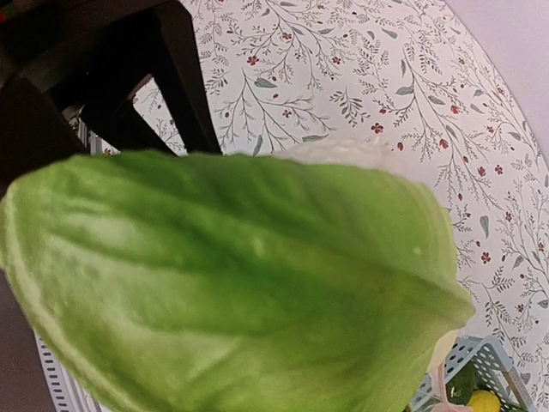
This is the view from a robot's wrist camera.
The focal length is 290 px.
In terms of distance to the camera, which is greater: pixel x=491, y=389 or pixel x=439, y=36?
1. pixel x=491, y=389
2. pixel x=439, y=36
2
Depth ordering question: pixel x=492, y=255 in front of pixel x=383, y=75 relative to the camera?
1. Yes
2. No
1
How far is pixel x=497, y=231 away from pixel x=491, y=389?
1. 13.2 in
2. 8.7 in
2
